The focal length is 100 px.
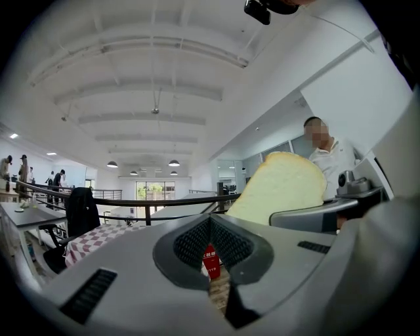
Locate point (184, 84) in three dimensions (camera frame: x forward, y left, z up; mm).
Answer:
(2035, 595, 2053)

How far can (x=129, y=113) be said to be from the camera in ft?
8.79

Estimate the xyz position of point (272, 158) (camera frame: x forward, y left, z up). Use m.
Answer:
(0.134, -0.097, 0.012)

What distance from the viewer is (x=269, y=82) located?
1.07m

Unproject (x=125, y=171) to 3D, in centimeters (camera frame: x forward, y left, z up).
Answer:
(550.4, 560.0, -33.0)

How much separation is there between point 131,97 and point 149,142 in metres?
2.53

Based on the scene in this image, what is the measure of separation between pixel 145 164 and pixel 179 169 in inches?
88.40

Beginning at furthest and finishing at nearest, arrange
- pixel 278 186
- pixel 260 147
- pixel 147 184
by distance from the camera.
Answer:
1. pixel 147 184
2. pixel 260 147
3. pixel 278 186

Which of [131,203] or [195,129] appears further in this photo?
[195,129]

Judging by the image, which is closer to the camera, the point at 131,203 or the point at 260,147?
the point at 131,203

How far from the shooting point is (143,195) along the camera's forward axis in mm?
5557

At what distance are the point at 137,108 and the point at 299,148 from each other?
5.16 meters

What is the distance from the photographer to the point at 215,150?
293.1 cm

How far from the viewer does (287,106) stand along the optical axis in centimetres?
109.7

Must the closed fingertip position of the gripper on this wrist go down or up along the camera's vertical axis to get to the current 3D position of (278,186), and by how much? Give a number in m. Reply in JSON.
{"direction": "up", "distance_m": 0.025}

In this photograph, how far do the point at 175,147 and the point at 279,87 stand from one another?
5098 millimetres

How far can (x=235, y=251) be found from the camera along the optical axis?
6.2 cm

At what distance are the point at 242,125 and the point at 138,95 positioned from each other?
2.90 metres

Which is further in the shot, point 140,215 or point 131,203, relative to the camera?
point 140,215

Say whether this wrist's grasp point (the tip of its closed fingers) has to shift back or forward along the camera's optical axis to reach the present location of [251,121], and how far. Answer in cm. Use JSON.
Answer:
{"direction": "forward", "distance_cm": 143.6}

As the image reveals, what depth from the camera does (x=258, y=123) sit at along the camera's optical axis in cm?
154.5

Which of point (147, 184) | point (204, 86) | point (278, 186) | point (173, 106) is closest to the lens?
point (278, 186)

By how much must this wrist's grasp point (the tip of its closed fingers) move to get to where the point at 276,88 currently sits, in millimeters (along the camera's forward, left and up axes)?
(884, -934, 1141)

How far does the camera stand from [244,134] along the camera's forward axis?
1.93 metres

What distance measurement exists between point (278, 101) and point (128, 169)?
7862 mm

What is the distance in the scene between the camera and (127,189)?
5.49 m

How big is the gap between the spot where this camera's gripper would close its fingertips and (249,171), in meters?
4.59
